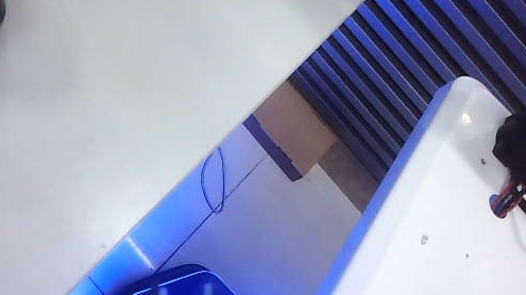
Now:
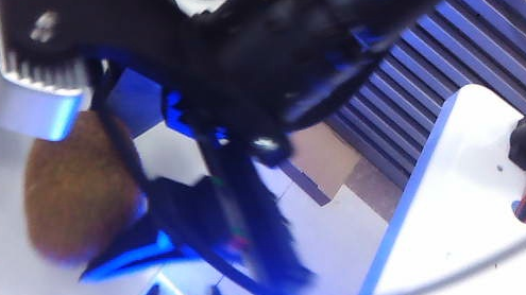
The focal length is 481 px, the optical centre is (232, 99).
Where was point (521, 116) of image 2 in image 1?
[509, 113]
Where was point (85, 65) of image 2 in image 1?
moved
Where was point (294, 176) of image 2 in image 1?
[269, 149]
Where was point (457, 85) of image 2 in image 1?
[439, 75]
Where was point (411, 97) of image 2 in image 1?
[394, 84]
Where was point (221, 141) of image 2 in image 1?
moved
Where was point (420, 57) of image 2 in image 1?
[409, 46]
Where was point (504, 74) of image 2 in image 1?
[488, 73]
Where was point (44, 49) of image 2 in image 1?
moved
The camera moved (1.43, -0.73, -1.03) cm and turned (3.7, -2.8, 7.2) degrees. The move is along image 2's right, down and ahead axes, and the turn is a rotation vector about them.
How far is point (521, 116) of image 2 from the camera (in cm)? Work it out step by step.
In image 1: (509, 113)
Lens distortion: small
Without the rotation = (509, 113) rotated by (-3.7, 2.8, -7.2) degrees = (543, 107)
Parallax in x = 543 - 521 = 22 px
Pixels from centre = 543 - 232 = 311 px
Depth = (focal length * move right - pixels from centre * move ahead) / parallax = (481 * 1.43 - 311 * (-1.03)) / 22 = (687.83 - (-320.33)) / 22 = 1008.16 / 22 = 45.8 cm
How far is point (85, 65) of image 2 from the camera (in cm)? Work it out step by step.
In image 1: it moved, so can't triangulate
Depth by eye: about 13.6 cm
